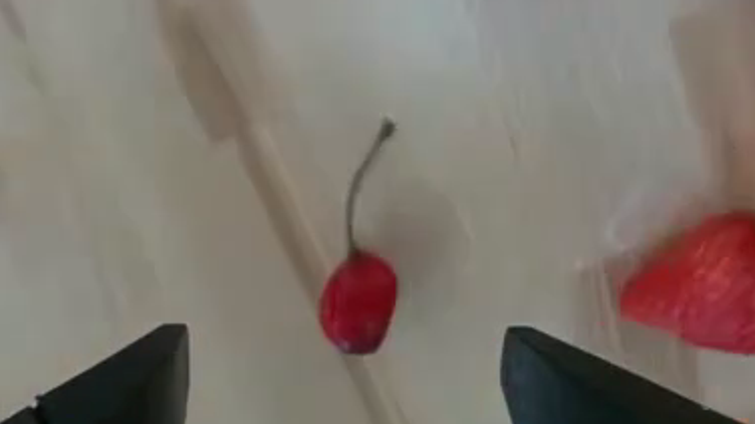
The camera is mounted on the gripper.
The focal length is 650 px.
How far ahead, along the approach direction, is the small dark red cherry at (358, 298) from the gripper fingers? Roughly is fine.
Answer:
~5 cm
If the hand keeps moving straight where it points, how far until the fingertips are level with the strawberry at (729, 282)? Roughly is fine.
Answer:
~3 cm
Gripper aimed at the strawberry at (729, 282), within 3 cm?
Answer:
No
